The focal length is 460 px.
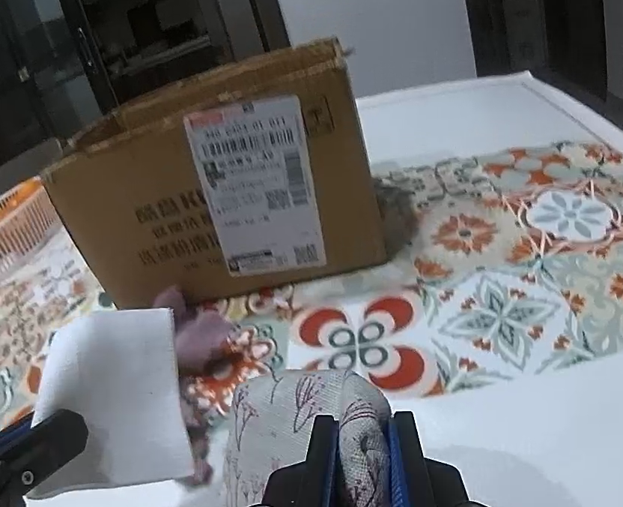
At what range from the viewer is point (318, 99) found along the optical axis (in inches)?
10.57

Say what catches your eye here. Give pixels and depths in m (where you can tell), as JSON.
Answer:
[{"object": "grey floral pouch", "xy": [280, 412]}, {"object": "white cloth", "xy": [123, 389], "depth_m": 0.185}, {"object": "box", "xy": [220, 200], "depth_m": 0.310}]

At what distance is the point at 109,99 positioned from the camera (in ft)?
5.326

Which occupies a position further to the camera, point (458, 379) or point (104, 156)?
point (104, 156)

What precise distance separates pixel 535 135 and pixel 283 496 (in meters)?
0.496

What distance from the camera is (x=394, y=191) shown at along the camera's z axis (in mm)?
434

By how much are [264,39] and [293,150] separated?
1.367 meters

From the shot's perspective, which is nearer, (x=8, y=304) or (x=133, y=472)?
(x=133, y=472)

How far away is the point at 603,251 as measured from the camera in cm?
28.5

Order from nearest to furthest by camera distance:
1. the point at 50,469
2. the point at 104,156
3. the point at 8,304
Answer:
1. the point at 50,469
2. the point at 104,156
3. the point at 8,304

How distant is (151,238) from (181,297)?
5.1 centimetres

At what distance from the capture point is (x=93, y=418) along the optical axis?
0.566ft

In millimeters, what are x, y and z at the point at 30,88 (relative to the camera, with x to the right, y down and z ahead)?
(-1188, -718, 1595)

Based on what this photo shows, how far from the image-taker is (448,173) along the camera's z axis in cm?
43.5

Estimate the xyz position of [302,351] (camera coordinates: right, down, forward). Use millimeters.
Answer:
(-6, 62, 291)

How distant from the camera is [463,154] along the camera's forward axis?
463 millimetres

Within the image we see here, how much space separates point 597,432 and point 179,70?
12.051 feet

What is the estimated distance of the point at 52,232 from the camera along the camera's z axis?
0.670m
